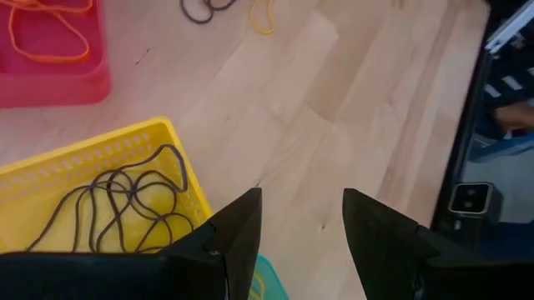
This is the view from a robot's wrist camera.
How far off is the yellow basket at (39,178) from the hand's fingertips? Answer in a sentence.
The gap from the gripper tips to the yellow basket at (39,178) is around 0.189 m.
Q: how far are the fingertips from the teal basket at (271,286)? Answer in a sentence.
The gap between the jaw tips and the teal basket at (271,286) is about 0.140 m.
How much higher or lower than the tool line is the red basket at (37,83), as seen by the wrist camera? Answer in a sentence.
In the end effector frame, the vertical misalignment between the approach axis and the red basket at (37,83) is 0.037 m up.
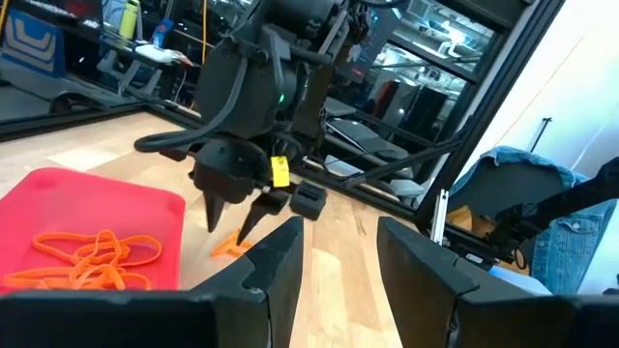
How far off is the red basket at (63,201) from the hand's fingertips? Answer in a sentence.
The gap from the gripper tips to the red basket is around 0.304 m.
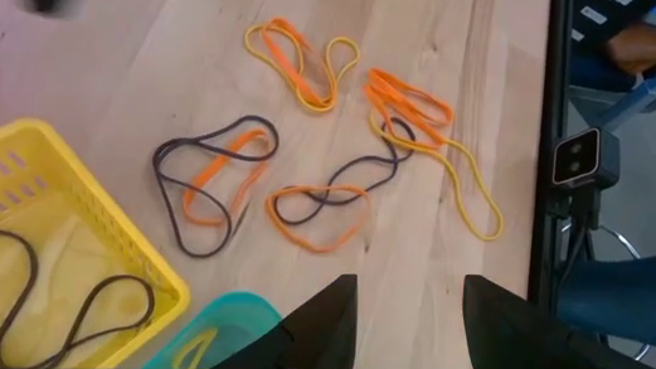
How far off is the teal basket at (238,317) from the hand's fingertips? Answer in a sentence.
The gap from the gripper tips to the teal basket at (238,317) is around 0.143 m.
